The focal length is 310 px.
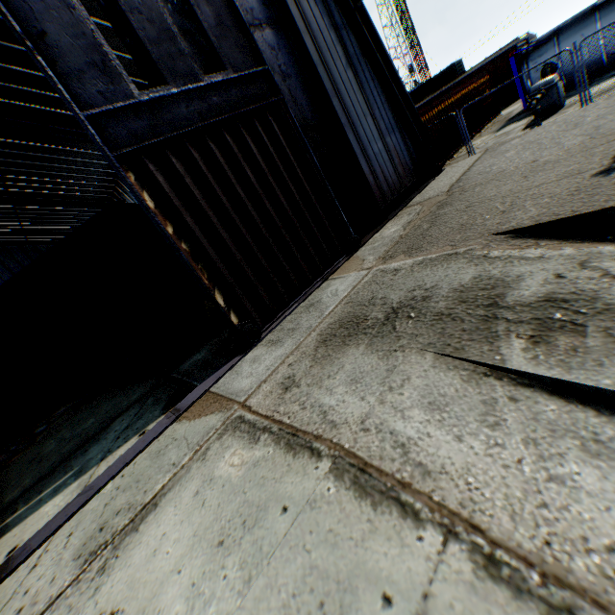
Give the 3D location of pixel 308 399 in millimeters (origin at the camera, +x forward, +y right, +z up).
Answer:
(4023, 19, -1201)

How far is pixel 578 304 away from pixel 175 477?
5.39 metres

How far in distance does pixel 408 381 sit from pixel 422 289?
6.57 feet

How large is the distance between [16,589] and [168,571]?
272cm

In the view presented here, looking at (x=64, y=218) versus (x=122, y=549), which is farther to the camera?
(x=64, y=218)

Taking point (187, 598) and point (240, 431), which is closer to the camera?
point (187, 598)

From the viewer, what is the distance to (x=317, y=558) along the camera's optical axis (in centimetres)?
238

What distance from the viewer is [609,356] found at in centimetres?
285

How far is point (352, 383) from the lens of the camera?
383 centimetres

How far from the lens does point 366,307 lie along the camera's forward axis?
543 cm

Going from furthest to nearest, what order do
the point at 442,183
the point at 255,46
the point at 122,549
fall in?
1. the point at 442,183
2. the point at 255,46
3. the point at 122,549

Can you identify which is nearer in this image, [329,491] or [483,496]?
[483,496]

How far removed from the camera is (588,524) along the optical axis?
2.10 meters

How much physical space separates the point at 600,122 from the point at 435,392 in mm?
8824

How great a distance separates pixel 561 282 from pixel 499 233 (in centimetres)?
170

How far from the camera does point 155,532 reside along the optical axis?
3.41 meters

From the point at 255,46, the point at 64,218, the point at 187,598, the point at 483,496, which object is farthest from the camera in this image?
the point at 64,218

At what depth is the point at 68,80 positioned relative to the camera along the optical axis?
509 cm

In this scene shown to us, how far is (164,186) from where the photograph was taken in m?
5.90

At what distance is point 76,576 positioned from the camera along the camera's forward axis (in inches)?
137

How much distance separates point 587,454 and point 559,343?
1.13 metres

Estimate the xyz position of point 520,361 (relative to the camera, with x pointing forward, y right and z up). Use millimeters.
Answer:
(3133, 2168, -553)

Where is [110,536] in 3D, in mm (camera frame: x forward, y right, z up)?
(3760, -2414, -2802)
